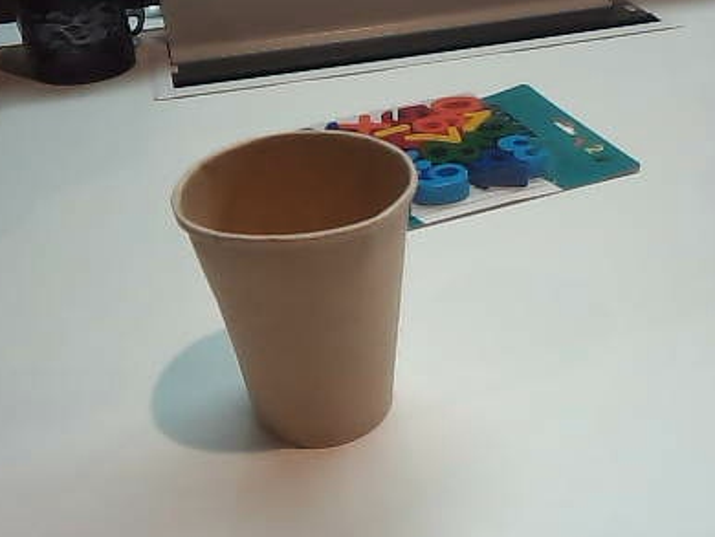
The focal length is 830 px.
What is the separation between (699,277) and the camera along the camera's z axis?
36.0cm

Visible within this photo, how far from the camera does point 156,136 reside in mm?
523

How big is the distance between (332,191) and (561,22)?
0.43 m

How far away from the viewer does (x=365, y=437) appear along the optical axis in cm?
29.7

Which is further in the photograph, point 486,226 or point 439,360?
point 486,226

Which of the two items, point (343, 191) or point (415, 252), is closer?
point (343, 191)

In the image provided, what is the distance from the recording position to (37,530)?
0.28 m

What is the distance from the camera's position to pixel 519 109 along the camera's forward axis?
519 millimetres

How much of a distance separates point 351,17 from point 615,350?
17.13 inches

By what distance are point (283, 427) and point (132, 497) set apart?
0.178ft

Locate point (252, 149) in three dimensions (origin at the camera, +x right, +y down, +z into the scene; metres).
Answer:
(-0.036, -0.041, 0.290)

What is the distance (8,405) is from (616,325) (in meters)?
0.24

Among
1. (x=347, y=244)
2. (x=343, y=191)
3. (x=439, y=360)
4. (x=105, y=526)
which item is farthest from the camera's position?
(x=439, y=360)

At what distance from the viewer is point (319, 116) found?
21.03 inches

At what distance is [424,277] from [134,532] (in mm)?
166

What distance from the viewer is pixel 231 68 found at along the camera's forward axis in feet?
2.02

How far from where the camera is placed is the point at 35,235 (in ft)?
1.42

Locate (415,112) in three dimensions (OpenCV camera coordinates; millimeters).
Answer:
(35, -94, 499)

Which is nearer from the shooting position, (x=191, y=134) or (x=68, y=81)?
(x=191, y=134)

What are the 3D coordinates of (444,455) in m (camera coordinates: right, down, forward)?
(0.030, 0.065, 0.286)

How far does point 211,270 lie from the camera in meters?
0.25

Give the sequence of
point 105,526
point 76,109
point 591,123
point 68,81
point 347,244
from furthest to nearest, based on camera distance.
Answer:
point 68,81 > point 76,109 > point 591,123 > point 105,526 > point 347,244

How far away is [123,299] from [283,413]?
12.6cm
